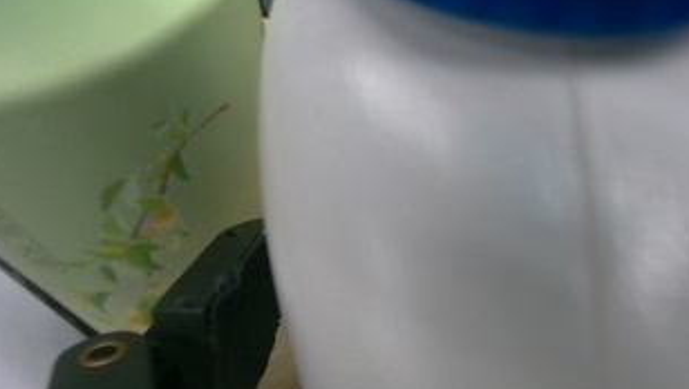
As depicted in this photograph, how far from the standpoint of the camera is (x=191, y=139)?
98mm

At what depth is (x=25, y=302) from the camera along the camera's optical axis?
26.5cm

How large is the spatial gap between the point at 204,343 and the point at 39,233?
0.161ft

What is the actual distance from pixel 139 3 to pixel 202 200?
0.113 ft

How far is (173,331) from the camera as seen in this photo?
71 millimetres

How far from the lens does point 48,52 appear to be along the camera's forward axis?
0.079m

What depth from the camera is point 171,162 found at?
0.320 feet

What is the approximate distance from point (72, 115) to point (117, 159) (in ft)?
0.038

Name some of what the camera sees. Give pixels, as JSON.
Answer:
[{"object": "blue-capped white bottle", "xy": [551, 231]}]

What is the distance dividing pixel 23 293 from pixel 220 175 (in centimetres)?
23.7

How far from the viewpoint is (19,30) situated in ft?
0.260

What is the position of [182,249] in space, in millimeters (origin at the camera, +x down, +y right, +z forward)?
(11, -31, 97)

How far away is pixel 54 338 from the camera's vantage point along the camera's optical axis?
0.822 feet

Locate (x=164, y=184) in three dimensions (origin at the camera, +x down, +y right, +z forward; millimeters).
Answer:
(-2, -35, 99)

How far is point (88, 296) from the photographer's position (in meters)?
0.118
